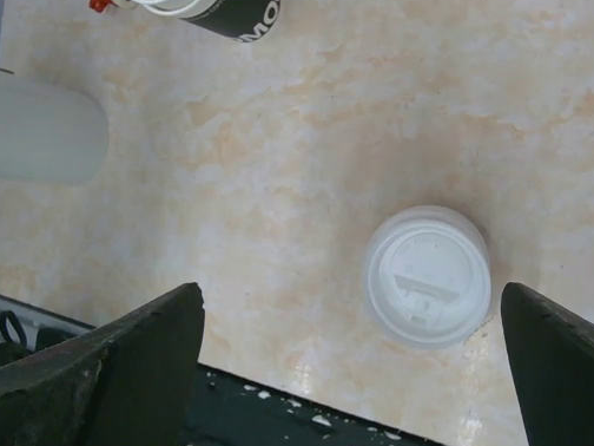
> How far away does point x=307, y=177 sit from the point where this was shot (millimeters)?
~459 millimeters
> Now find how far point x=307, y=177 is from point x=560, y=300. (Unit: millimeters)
~234 millimeters
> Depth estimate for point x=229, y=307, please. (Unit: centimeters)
~49.8 centimeters
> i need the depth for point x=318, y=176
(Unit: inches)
~17.8 inches
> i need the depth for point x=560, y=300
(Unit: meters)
~0.353 meters
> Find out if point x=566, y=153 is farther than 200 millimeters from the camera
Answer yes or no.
yes
